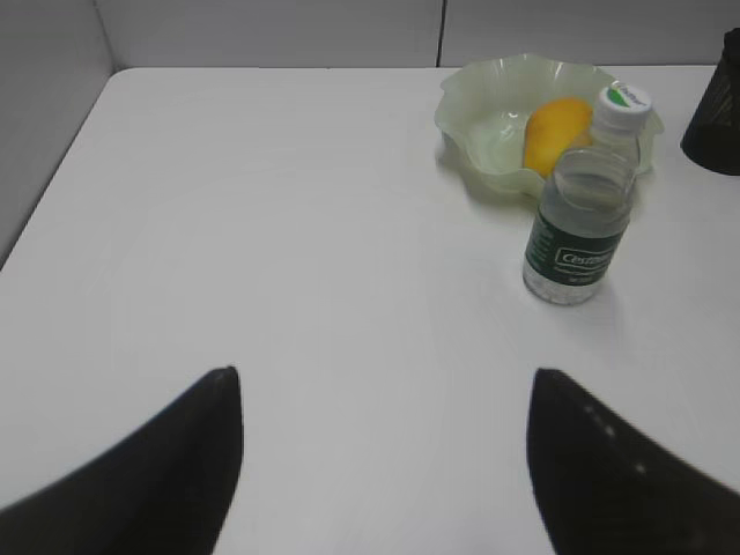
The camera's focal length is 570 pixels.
Q1. When the bottle at (582, 220) is dragged toward the photo's centre, which side of it trails, left or right?
(A) right (B) left
A1. (A)

Q2. Where would you grab the bottle at (582, 220), its right or left side, to pull it in toward the middle of the image?
(A) right (B) left
A2. (B)

Q3. Suppose a fan blew on the ruffled pale green translucent dish at (489, 101) from the side that faces the centre of the picture. Which way would it get pushed, right or left?
(A) left (B) right
A3. (B)

